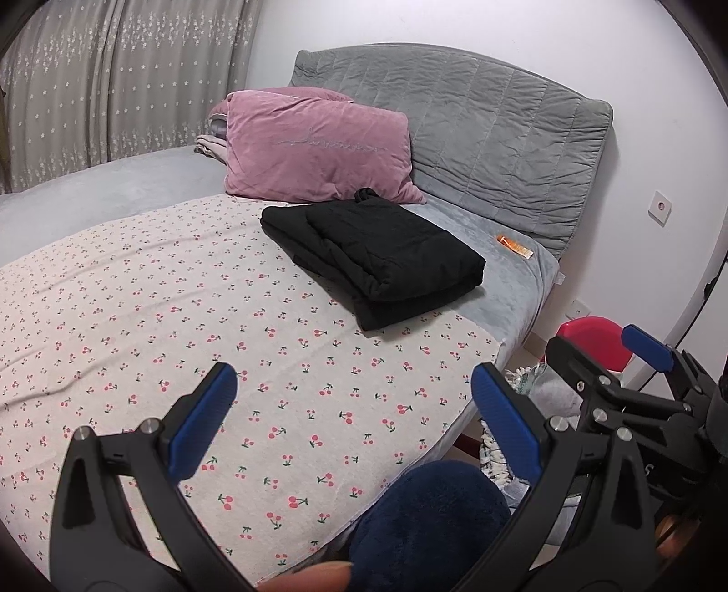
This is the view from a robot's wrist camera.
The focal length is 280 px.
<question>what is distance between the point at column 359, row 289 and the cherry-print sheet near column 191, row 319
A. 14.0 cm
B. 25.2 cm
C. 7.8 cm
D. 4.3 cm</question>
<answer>B</answer>
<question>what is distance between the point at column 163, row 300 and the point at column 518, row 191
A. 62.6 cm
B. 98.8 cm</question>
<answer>B</answer>
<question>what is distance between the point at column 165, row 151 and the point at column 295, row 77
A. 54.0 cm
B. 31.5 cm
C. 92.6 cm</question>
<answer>C</answer>
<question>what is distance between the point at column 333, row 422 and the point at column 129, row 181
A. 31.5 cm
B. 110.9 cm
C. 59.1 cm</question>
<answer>B</answer>
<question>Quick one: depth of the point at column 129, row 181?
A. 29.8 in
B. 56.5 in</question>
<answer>A</answer>
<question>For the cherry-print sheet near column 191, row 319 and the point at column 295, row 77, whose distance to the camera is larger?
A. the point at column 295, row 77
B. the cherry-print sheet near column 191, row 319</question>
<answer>A</answer>
